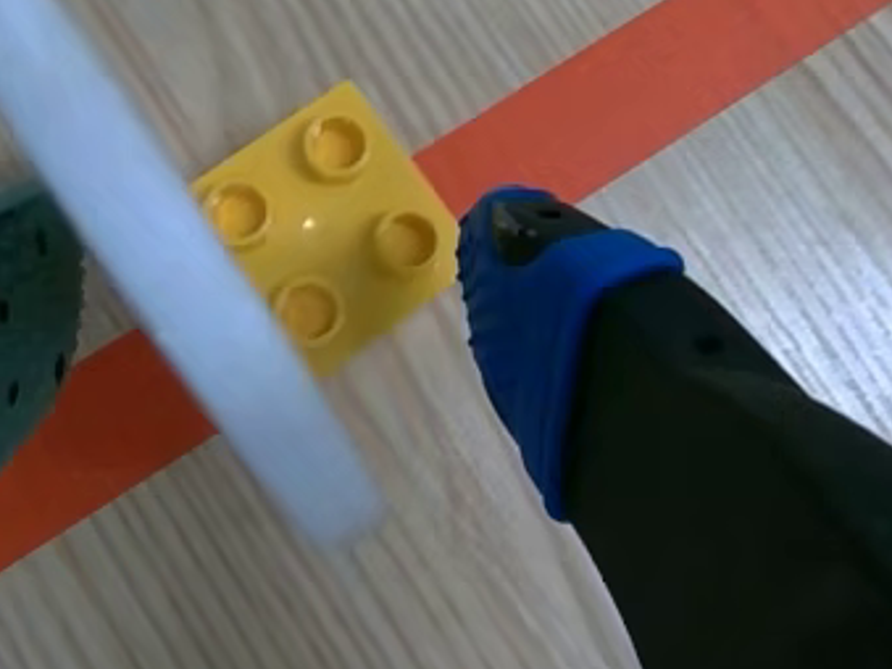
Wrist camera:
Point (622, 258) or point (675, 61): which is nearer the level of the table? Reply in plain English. Of point (622, 258) and point (675, 61), point (675, 61) is lower.
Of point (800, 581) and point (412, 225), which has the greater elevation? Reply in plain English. The one that's higher is point (800, 581).
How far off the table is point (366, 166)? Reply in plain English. Measured up from the table, point (366, 166) is at 0.8 inches.
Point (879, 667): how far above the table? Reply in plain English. Measured up from the table, point (879, 667) is at 3.3 inches.
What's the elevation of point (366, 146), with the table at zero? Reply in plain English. Point (366, 146) is 0.9 inches above the table.
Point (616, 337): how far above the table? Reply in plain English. Relative to the table, the height of point (616, 337) is 2.0 inches.
